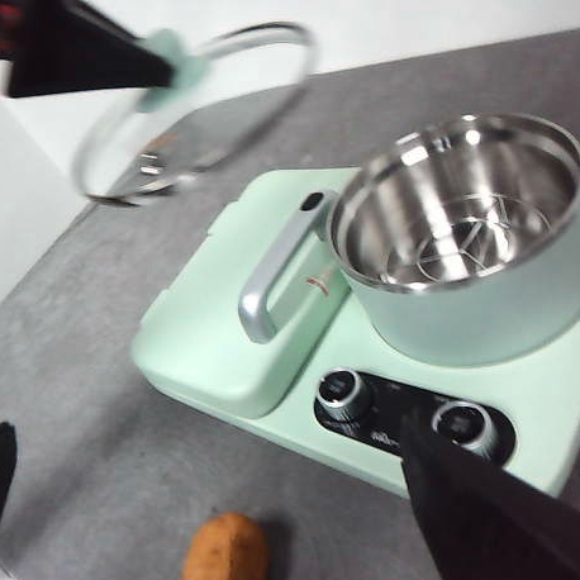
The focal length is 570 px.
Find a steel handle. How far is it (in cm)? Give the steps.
Position in the image: (308, 218)
Edges: (248, 334), (316, 192)
Apparent span = √((316 - 248)² + (334 - 192)²) = 157 px
Real span ≈ 12.9 cm
Depth = focal length · real span / apparent span = 570 · 12.9 / 157 = 46.8 cm
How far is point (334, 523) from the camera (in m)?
0.414
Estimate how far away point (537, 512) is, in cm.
8.3
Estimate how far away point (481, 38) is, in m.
0.696
